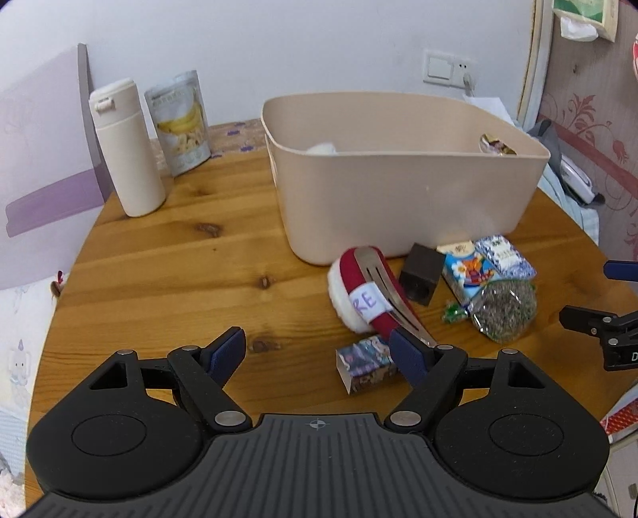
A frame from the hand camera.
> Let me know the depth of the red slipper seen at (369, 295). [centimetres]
20.5 cm
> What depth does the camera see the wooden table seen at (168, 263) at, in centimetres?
28.7 cm
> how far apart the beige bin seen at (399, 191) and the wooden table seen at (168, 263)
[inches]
9.4 in
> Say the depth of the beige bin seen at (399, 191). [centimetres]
21.5 cm
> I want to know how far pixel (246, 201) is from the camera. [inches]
14.3 in
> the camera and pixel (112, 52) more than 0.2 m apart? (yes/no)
yes
